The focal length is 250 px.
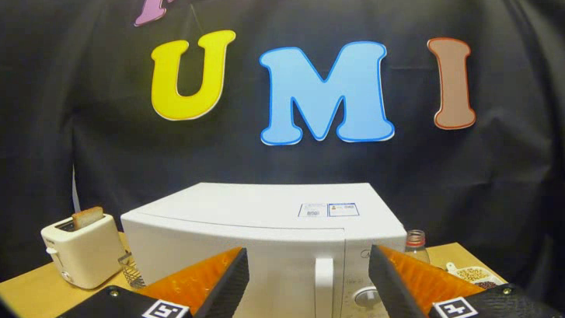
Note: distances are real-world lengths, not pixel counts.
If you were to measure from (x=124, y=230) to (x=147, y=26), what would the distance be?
0.852 metres

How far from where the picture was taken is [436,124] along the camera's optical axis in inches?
21.88

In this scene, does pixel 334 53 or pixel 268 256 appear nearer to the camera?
pixel 268 256

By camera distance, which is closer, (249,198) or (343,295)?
(343,295)

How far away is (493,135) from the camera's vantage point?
0.500 m

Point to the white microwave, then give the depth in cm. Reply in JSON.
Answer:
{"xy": [265, 249], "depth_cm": 26.6}

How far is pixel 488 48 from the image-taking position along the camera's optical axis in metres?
0.473

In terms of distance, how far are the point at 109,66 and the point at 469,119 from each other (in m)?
1.220

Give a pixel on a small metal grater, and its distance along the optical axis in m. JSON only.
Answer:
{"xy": [132, 270], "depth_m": 0.424}

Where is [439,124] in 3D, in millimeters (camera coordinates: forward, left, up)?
(554, -396, 98)

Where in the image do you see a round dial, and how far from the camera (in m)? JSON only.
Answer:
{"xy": [367, 297], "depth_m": 0.255}

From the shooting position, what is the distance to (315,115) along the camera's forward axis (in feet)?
2.054

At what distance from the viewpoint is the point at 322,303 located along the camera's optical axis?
25.7 centimetres

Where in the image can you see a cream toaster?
(81, 251)

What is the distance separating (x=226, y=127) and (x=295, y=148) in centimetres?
20.2

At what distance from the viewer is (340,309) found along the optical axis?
10.63 inches

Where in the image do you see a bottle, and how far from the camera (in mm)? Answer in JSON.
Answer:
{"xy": [416, 245], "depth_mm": 273}

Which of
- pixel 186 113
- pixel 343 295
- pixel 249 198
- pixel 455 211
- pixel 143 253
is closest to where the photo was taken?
pixel 343 295

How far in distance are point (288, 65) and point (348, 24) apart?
216 millimetres

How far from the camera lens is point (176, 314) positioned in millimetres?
72

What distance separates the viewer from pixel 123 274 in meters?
0.480

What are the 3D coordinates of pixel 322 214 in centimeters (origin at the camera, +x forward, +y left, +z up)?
(32.0, -5.0, -8.4)
